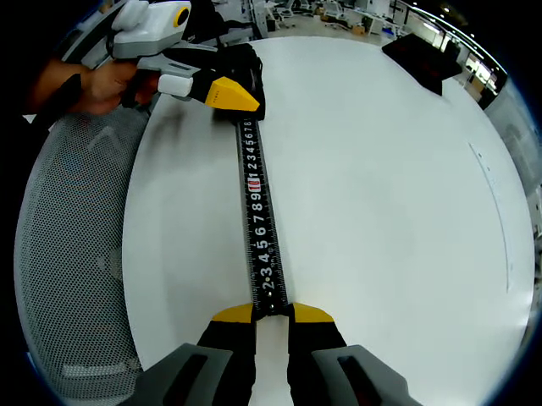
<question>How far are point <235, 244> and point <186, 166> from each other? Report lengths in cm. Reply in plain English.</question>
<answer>Measured in 3D, the distance from point <235, 244> to point <186, 166> is 10.4 cm.</answer>
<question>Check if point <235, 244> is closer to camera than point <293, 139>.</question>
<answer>yes</answer>
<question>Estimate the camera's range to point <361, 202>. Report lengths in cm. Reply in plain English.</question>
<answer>Point <361, 202> is at a depth of 14.2 cm.</answer>
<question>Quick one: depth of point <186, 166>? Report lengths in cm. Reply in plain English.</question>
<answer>The camera depth at point <186, 166> is 17.3 cm.</answer>
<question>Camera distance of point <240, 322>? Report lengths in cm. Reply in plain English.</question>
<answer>The range from the camera to point <240, 322> is 7.8 cm.</answer>
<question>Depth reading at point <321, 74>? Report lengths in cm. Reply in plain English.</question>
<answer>Point <321, 74> is at a depth of 20.7 cm.</answer>
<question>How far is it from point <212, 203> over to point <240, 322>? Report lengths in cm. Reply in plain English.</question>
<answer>The Euclidean distance from point <212, 203> to point <240, 322> measures 10.8 cm.</answer>
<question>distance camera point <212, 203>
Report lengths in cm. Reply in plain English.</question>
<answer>From where the picture was taken, point <212, 203> is about 15.5 cm away.</answer>
